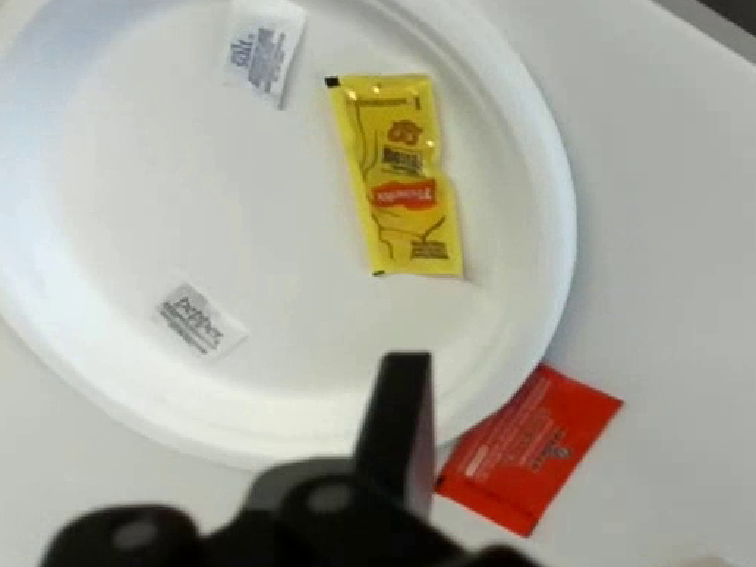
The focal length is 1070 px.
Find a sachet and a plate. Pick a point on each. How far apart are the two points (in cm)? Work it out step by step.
Sachet: at (399, 178), depth ≈ 38.5 cm
Plate: at (98, 178), depth ≈ 39.9 cm
Offset in the image plane ≈ 11.3 cm
Depth offset = 39.9 - 38.5 = 1.4 cm
Total distance = √(offset in the image plane² + depth offset²) = √(11.3² + 1.4²) = 11.4 cm
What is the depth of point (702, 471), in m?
0.442
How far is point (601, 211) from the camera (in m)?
0.389
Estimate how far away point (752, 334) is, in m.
0.408
